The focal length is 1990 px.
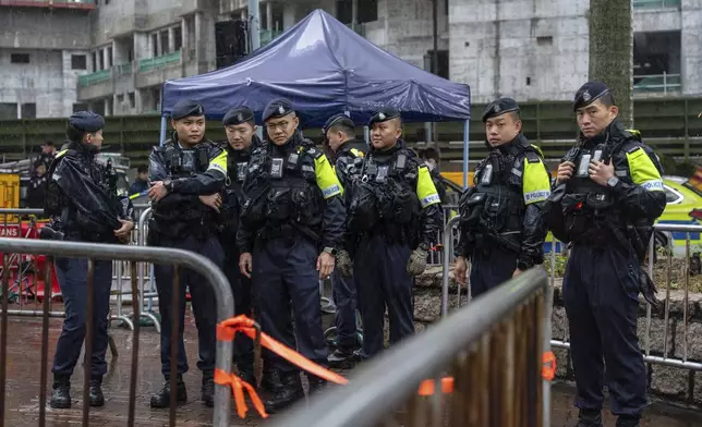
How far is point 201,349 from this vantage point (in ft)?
44.5

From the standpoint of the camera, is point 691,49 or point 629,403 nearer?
point 629,403

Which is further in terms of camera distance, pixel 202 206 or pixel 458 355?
pixel 202 206

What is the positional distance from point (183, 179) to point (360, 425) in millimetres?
10231

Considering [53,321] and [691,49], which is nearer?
[53,321]

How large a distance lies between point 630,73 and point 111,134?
178 ft

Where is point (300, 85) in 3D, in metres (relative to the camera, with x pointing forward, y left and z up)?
(21.00, 0.53, 1.35)

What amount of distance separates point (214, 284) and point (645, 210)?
3.79 m

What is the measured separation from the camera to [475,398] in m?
4.53

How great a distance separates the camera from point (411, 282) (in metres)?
14.4

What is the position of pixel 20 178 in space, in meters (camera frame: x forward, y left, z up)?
(33.59, 5.58, 0.60)

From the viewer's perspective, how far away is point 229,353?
7.32 metres

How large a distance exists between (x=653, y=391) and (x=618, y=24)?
15.2 feet

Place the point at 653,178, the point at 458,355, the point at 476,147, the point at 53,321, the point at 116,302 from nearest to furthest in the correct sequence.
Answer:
the point at 458,355 < the point at 653,178 < the point at 53,321 < the point at 116,302 < the point at 476,147

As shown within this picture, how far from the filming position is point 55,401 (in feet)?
42.4

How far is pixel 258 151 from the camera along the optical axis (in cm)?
1340

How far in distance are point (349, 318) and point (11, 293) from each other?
4.70 m

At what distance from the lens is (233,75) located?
70.3 feet

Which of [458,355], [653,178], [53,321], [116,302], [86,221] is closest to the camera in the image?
[458,355]

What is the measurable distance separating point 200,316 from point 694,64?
64.9 m

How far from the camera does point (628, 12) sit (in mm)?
18141

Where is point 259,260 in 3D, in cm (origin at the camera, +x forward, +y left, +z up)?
(1323, 61, -32)

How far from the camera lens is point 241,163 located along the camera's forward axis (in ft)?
47.3
